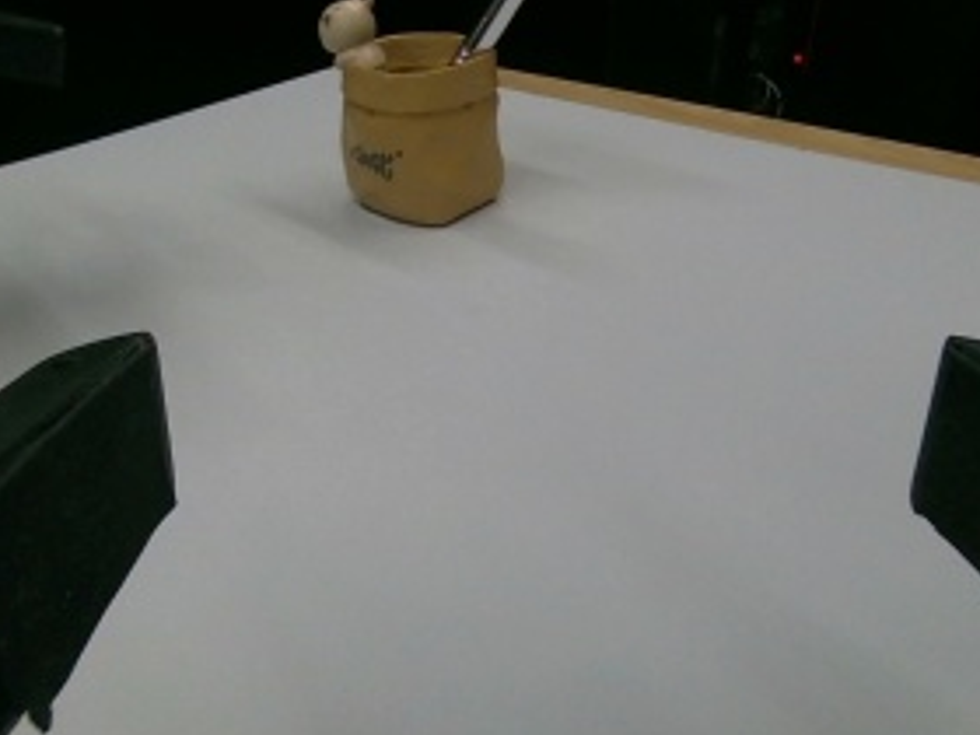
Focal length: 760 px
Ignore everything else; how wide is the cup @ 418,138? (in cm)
Somewhere near 7.4cm.
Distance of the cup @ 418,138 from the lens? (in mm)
Maybe 354mm.
